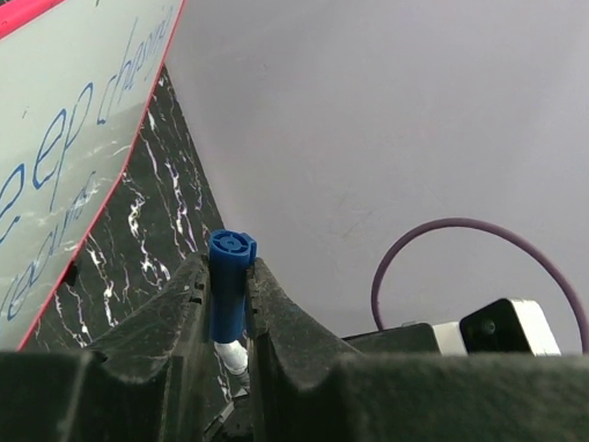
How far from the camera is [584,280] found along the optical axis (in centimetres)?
72.1

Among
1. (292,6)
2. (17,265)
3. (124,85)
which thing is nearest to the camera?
(17,265)

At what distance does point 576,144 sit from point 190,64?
58.3 centimetres

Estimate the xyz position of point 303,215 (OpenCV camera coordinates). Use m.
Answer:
(0.013, -0.009, 0.812)

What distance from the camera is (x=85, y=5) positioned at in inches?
6.96

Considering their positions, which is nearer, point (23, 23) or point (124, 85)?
point (23, 23)

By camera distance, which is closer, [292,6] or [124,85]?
[124,85]

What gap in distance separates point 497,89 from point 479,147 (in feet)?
0.27

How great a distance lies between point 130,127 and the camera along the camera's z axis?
17.39 inches

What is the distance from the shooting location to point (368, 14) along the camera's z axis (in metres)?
0.74

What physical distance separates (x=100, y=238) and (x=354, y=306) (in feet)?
1.43

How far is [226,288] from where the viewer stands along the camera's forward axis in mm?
134

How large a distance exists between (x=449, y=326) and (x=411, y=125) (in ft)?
1.62

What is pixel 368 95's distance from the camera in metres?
0.76

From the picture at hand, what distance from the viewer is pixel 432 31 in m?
0.72

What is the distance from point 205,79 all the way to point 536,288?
59.2cm

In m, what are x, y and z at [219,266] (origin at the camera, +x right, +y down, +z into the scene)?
(-0.020, 0.012, 0.131)

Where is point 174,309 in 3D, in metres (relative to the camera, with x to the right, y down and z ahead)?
(-0.023, 0.017, 0.096)

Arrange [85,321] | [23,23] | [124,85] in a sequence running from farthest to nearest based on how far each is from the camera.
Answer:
[85,321] → [124,85] → [23,23]

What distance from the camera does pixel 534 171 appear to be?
2.351 ft

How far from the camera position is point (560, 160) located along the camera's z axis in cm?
70.6

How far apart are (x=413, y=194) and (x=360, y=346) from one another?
517mm

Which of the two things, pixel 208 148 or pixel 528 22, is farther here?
pixel 208 148
